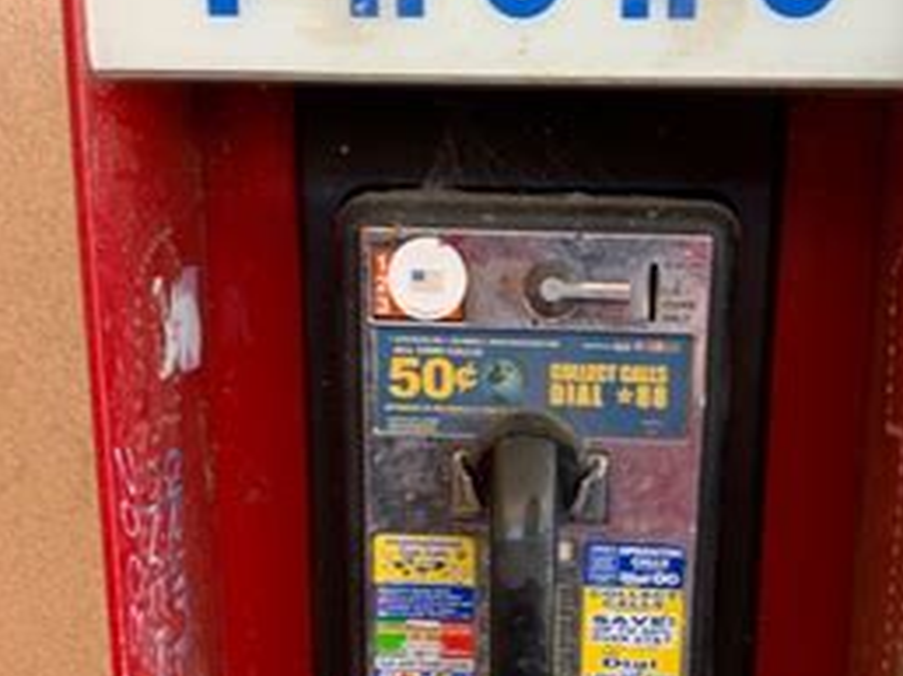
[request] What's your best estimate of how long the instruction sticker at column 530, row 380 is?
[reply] I'd say 0.16 m.
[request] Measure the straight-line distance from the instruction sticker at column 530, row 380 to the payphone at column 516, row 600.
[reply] Best guess: 0.12 m.
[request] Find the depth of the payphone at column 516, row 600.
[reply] 1.41 m from the camera.
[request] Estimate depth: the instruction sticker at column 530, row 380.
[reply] Estimated at 1.44 m.
